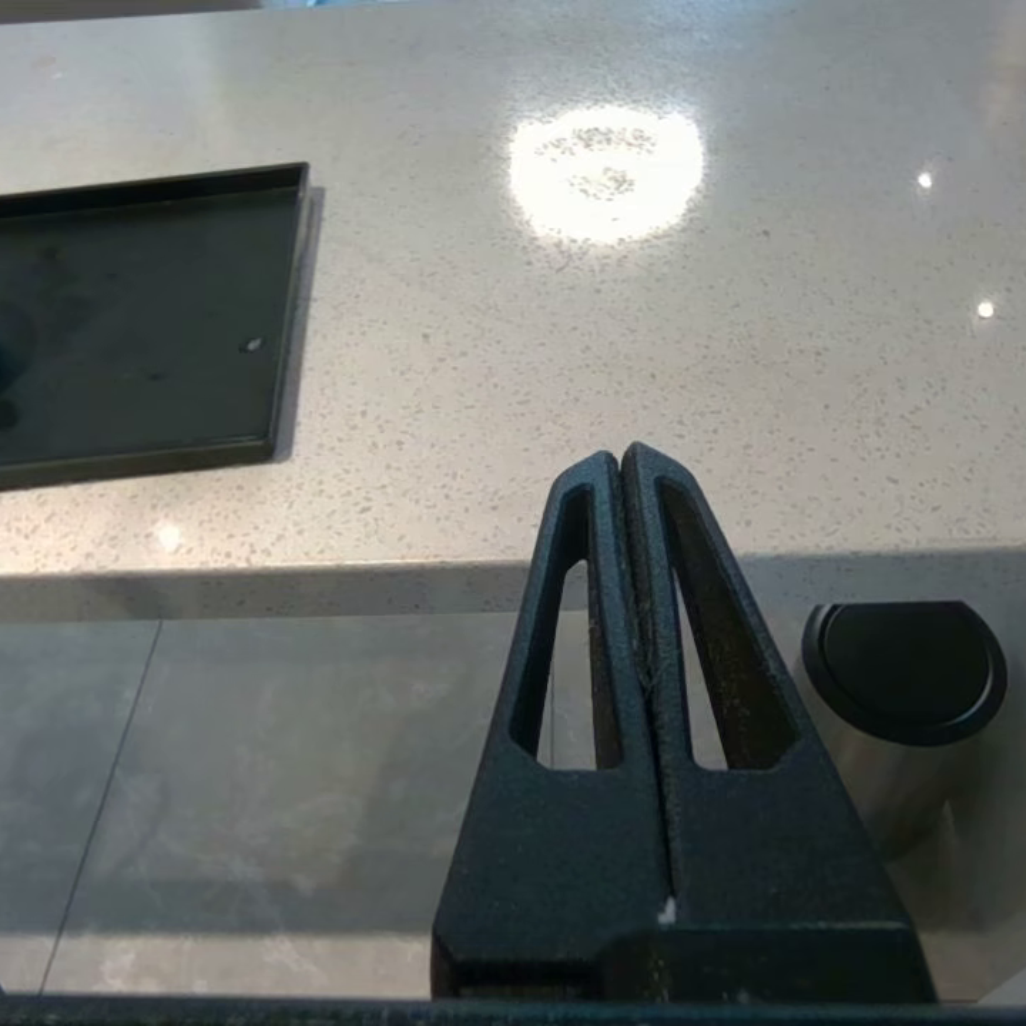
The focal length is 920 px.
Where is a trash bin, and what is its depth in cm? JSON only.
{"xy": [902, 657], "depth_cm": 94.6}
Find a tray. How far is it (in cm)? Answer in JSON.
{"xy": [136, 272], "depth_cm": 52.5}
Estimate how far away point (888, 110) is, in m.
0.61
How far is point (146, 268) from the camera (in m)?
0.53
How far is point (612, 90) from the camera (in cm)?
64.6
